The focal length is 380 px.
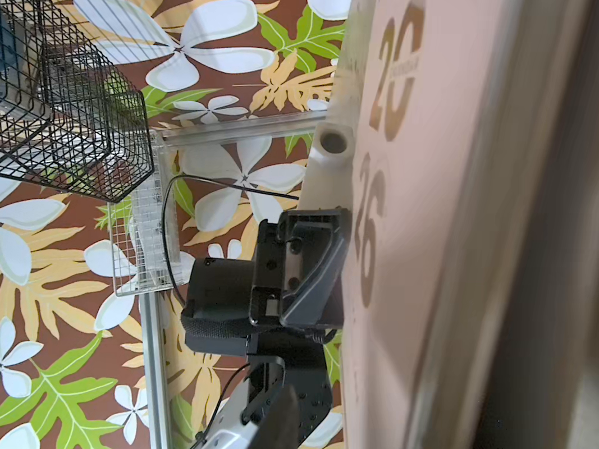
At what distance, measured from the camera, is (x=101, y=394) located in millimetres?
827

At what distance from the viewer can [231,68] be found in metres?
0.598

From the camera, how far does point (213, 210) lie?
85.4 centimetres

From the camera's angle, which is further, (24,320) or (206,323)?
(24,320)

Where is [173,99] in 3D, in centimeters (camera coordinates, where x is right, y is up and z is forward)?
(-21.7, 20.8, 68.5)

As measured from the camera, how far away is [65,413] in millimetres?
824

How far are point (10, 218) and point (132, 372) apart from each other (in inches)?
15.09

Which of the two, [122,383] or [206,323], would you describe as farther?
[122,383]

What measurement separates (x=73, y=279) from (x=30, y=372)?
17.4 cm

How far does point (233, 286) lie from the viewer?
306 mm

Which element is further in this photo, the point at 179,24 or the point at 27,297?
the point at 27,297

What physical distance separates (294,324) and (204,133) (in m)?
0.678

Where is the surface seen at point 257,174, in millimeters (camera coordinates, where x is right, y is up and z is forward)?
(-88, 109, 859)

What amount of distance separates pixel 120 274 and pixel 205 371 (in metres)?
0.255

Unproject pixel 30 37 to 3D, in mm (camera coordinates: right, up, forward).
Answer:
(-212, 141, 321)

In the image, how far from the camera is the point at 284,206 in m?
0.856

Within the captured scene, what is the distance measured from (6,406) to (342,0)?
35.95 inches

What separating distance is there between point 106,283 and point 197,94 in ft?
1.377

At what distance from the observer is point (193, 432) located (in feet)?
2.710

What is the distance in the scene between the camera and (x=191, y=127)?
2.736 ft

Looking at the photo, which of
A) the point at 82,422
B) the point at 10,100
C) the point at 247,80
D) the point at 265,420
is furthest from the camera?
the point at 82,422

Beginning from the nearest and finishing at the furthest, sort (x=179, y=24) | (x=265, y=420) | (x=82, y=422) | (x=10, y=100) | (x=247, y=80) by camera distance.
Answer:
(x=265, y=420), (x=10, y=100), (x=179, y=24), (x=247, y=80), (x=82, y=422)

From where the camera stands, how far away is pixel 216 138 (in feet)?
2.775
